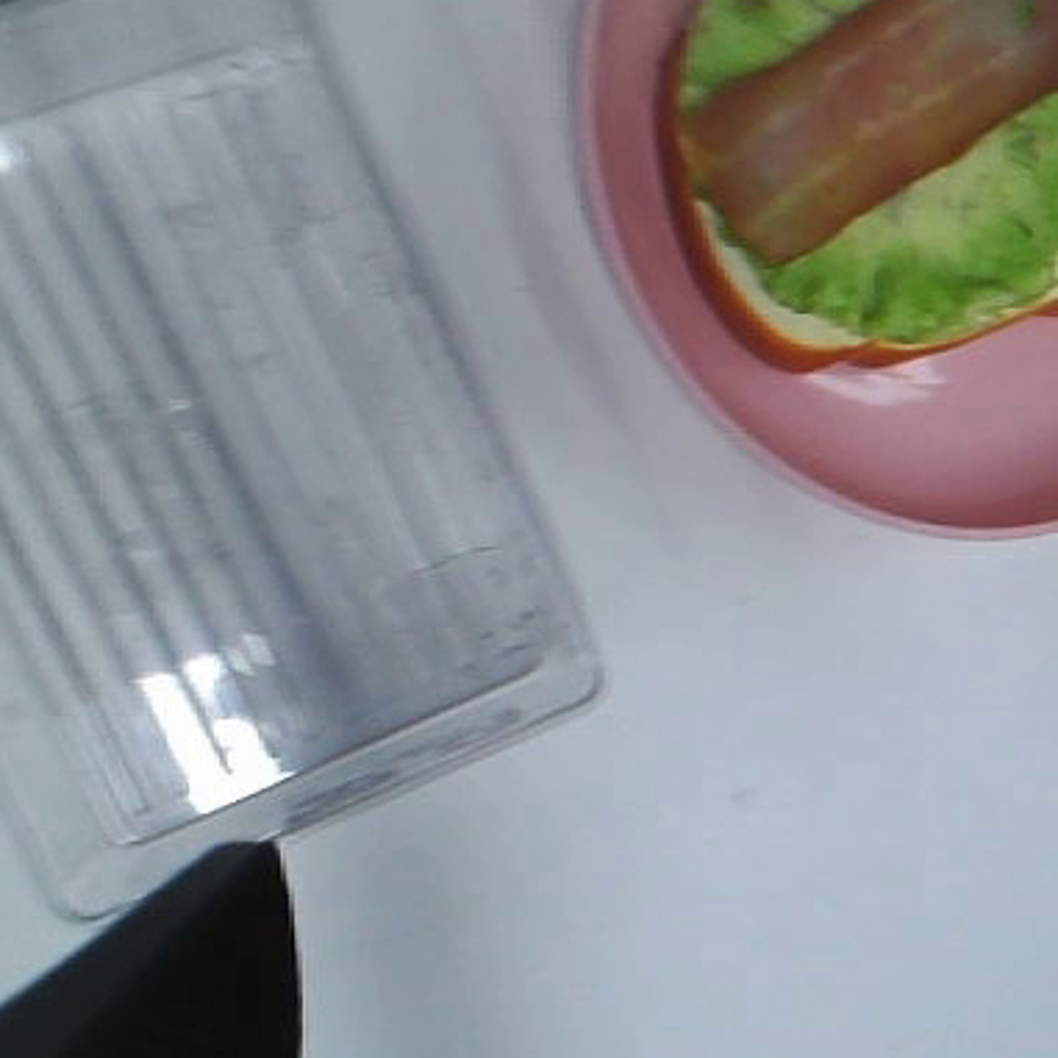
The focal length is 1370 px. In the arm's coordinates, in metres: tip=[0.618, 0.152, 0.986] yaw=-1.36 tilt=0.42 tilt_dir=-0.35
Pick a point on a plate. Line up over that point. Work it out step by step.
Plate: pixel (1026, 431)
Going straight down, the gripper lands at: (461, 670)
Offset right in the image ≈ 0.159 m
Offset up in the image ≈ 0.068 m
Image right, in the arm's axes = (cos(yaw), sin(yaw)) = (cos(-1.36), sin(-1.36)) = (0.209, -0.978)
Image up, in the arm's axes = (-sin(yaw), cos(yaw)) = (0.978, 0.209)
Move = offset right · image right + offset up · image up = 0.159 · (0.209, -0.978) + 0.068 · (0.978, 0.209) = (0.100, -0.141) m
New position = tip + move = (0.618, 0.152) + (0.100, -0.141) = (0.718, 0.011) m
Distance to move = √(0.100² + (-0.141)²) = 0.173 m
Lined up to begin with (within 0.02 m)? 0.173 ≥ 0.02, so no
